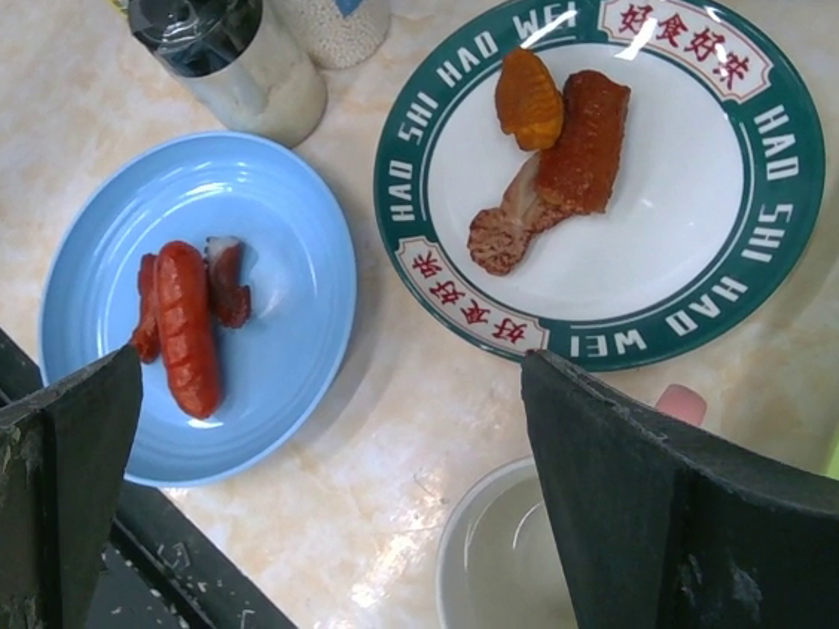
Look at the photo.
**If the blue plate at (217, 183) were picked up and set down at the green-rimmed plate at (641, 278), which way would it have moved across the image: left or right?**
right

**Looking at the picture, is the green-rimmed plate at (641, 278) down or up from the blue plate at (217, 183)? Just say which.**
down

